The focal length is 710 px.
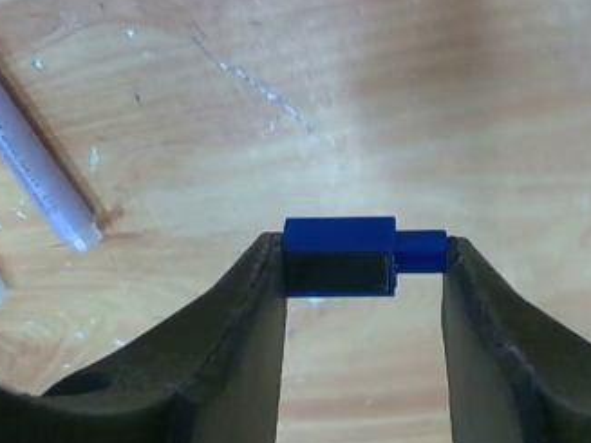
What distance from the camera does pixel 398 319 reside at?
213mm

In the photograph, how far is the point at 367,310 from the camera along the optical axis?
214 mm

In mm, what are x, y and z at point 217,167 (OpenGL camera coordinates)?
(-21, 15, -200)

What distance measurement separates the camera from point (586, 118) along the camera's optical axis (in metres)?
0.168

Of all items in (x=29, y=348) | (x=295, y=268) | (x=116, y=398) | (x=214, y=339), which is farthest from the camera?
(x=29, y=348)

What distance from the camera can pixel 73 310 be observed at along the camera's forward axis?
0.240 meters

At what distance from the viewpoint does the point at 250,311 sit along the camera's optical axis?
103 mm

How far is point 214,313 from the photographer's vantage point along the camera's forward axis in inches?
4.06

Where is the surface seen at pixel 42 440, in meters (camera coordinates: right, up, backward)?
(-0.015, -0.013, -0.044)

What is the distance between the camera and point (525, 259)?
0.193 meters

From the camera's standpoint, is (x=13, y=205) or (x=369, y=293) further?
(x=13, y=205)

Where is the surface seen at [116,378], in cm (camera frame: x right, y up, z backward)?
(-1.9, -1.7, -8.0)

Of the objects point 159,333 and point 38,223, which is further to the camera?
point 38,223

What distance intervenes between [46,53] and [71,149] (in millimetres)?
28

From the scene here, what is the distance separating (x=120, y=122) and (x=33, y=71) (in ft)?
0.088

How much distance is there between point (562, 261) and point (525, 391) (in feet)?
0.417

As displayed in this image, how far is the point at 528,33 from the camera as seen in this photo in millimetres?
161

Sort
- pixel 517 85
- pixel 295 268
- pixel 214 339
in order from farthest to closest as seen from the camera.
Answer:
pixel 517 85 → pixel 295 268 → pixel 214 339

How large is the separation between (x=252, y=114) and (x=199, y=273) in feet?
0.187

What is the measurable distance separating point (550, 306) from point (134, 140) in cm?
12.7

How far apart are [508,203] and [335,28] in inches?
2.59

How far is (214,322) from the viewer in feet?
0.325

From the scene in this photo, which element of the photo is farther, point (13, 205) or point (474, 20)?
point (13, 205)
